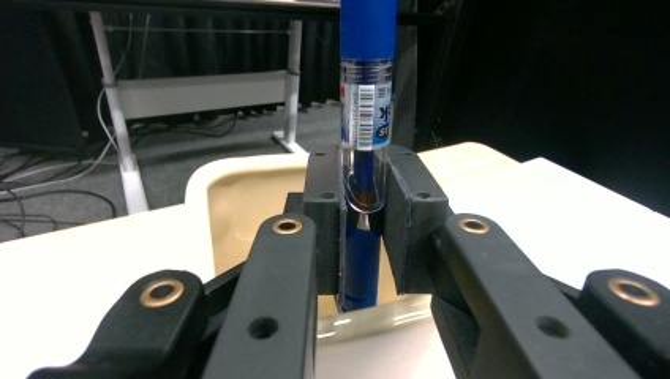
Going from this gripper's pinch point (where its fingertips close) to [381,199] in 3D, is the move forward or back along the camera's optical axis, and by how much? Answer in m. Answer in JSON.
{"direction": "back", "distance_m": 0.019}

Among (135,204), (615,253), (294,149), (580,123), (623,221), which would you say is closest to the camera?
(615,253)

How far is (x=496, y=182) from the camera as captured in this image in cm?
37.6

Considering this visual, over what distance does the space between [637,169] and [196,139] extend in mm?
1745

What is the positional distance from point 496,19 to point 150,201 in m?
1.405

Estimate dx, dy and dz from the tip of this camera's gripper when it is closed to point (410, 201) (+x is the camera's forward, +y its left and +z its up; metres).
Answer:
(-0.035, -0.007, -0.001)

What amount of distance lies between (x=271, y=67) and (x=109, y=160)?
957mm

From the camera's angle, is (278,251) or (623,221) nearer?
(278,251)

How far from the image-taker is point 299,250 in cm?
6.5

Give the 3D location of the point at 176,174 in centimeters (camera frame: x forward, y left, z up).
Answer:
(146.8, 68.2, 6.7)

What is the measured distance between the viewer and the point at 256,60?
1883 millimetres

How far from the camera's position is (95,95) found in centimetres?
149.9

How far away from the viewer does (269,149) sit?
1754mm

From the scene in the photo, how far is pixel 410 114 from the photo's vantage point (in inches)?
52.38

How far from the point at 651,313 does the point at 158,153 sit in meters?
1.794

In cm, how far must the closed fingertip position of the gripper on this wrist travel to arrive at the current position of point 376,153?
3.5

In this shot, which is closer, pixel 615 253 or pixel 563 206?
pixel 615 253

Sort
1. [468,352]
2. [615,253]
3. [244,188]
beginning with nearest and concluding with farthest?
[468,352]
[244,188]
[615,253]

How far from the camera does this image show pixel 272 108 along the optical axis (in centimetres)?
216.2

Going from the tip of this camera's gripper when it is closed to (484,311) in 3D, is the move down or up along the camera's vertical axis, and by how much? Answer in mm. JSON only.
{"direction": "down", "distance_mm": 18}

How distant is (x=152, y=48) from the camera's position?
155.0 centimetres

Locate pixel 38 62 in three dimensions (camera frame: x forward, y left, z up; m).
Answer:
(1.155, 1.005, 0.433)

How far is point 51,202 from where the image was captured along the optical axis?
124.4 cm

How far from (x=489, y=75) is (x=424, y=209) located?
132.9 cm

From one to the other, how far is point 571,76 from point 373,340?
1.186m

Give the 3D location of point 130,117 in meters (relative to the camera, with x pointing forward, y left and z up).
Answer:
(1.343, 0.807, 0.285)

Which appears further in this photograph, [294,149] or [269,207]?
[294,149]
